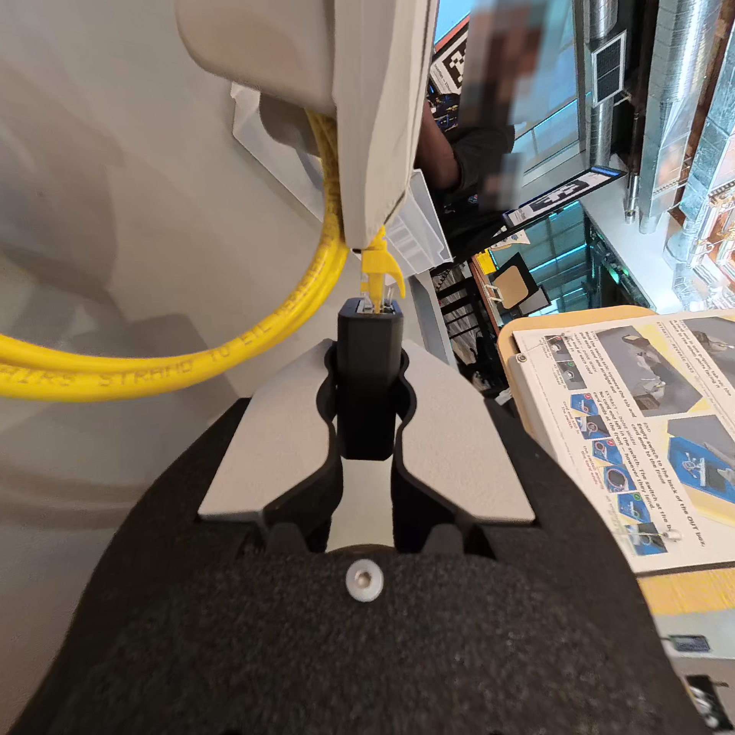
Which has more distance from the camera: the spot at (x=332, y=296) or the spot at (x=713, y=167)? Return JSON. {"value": "spot at (x=713, y=167)"}
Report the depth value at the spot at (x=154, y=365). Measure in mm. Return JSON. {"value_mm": 76}
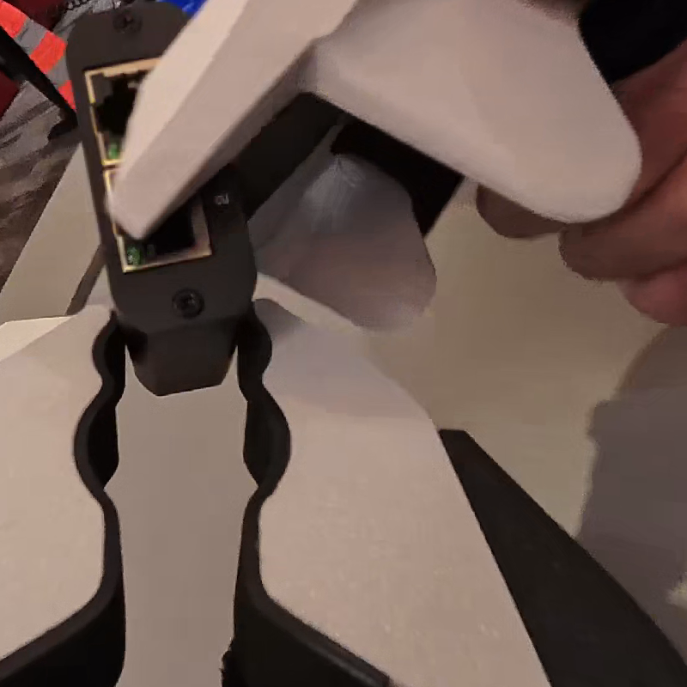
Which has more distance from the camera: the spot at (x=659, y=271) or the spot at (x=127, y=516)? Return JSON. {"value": "spot at (x=127, y=516)"}
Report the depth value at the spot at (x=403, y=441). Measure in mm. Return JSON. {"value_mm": 96}
